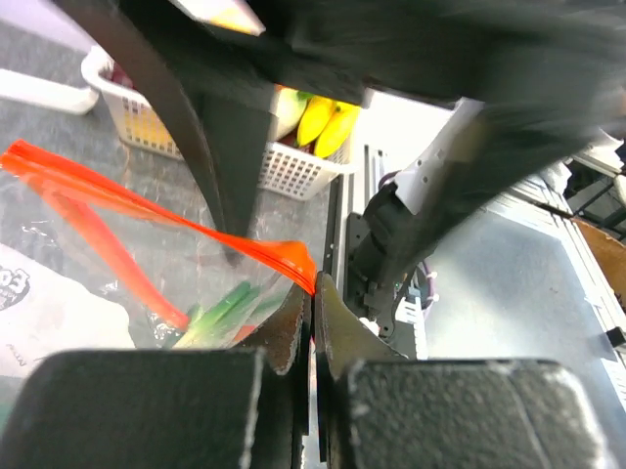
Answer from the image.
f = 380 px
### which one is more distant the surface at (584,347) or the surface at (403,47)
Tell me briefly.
the surface at (584,347)

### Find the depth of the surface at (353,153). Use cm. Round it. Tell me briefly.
52 cm or so.

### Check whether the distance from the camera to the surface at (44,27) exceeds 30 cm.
Yes.

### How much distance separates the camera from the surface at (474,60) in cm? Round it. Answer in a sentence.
It's about 8 cm away.

